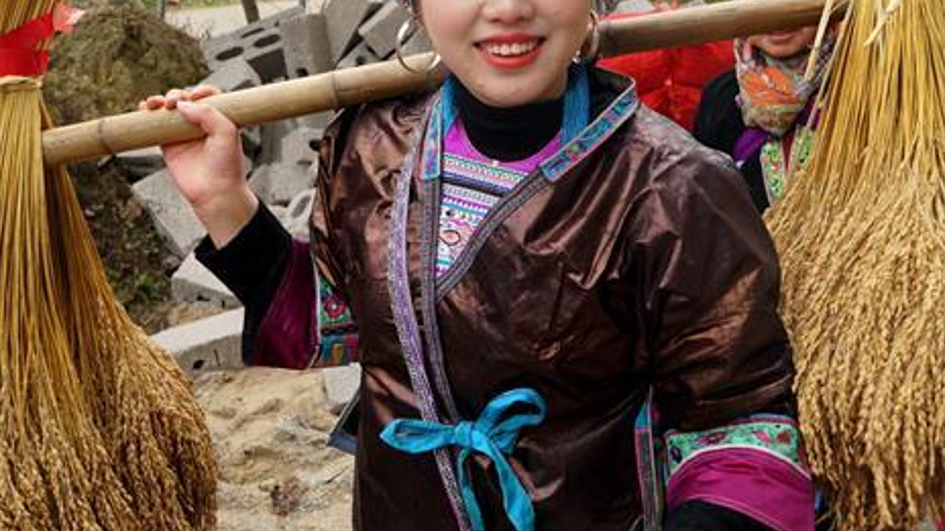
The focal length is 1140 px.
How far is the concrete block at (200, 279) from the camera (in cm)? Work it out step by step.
Endpoints: (186, 256), (234, 305)
Actual size ~ 36.3 cm
Apparent size = sqrt((234 - 186)**2 + (305 - 256)**2) = 69 px
Depth = focal length * actual size / apparent size = 1140 * 36.3 / 69 = 599.7 cm
